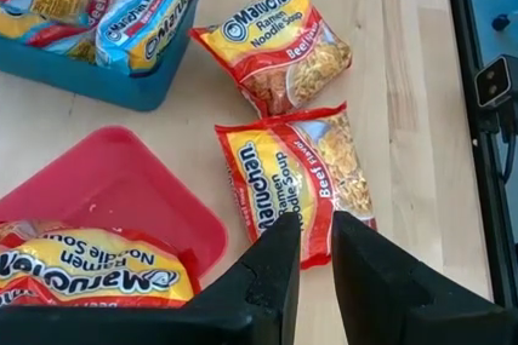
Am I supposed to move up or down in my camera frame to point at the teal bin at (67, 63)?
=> up
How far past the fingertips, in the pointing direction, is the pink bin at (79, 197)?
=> 0.182 m
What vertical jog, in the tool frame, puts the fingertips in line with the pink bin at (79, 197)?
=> down 0.079 m
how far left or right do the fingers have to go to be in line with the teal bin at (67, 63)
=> left 0.175 m
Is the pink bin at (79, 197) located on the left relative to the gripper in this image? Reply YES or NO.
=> YES
